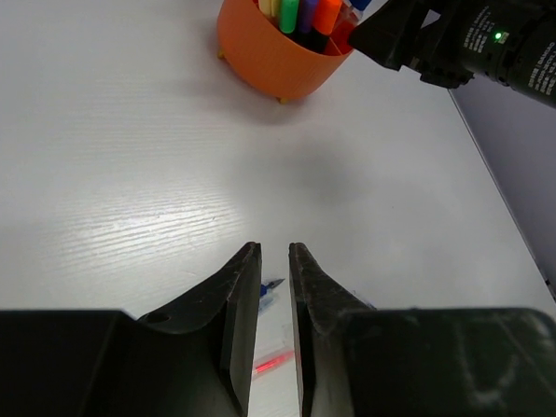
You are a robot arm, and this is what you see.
Which is further into the scene, pixel 489,286 or pixel 346,15? -> pixel 489,286
Taking depth into account, what's the distance between pixel 82,201 and pixel 489,286 (millimetres)? Digits only. -> 522
Is pixel 41,162 nearer the camera than pixel 248,129 is? -> Yep.
Report the depth value at pixel 82,201. Measure in millimetres. Digits only. -> 293
